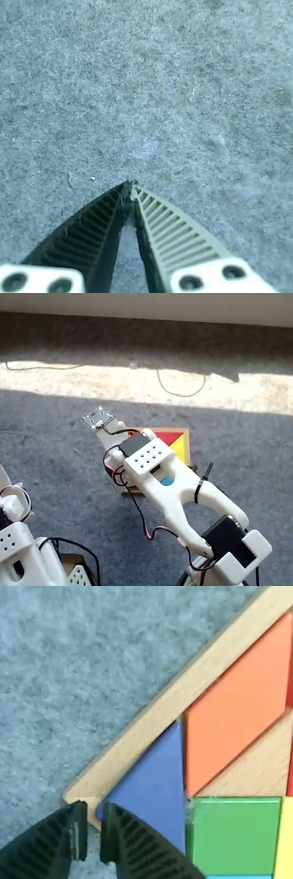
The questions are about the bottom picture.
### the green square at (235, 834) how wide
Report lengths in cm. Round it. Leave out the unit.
4

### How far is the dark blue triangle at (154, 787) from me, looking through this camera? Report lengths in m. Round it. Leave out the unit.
0.14

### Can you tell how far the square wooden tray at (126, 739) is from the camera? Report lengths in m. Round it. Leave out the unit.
0.14

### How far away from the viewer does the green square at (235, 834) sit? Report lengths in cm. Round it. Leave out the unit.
15

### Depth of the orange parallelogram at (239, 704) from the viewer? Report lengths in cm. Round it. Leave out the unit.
13

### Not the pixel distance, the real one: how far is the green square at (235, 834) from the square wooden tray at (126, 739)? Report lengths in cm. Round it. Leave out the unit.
6

